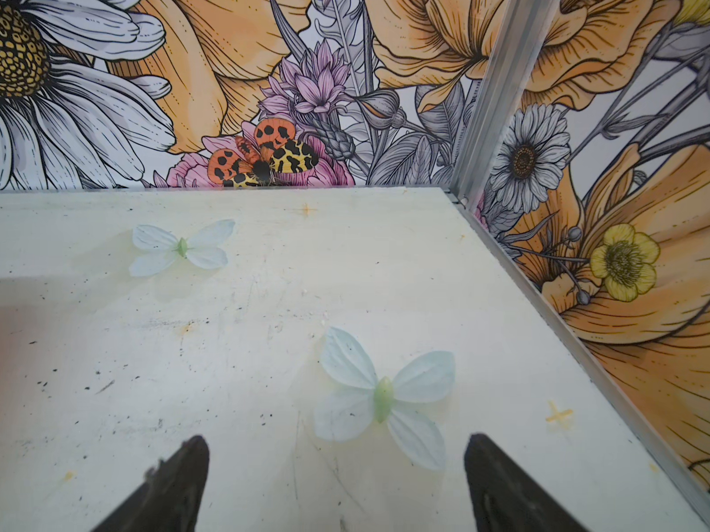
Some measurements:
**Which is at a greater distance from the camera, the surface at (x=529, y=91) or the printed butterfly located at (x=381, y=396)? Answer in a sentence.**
From the camera's viewpoint, the farther of the surface at (x=529, y=91) and the printed butterfly located at (x=381, y=396) is the surface at (x=529, y=91).

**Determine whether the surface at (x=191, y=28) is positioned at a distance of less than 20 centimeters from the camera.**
no

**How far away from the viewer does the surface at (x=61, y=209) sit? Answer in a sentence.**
The picture puts the surface at (x=61, y=209) at a depth of 31.6 centimeters.

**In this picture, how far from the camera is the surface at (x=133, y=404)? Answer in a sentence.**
Looking through the camera, the surface at (x=133, y=404) is about 18.5 centimeters away.

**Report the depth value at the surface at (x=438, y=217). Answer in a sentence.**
The distance from the camera to the surface at (x=438, y=217) is 38.7 centimeters.

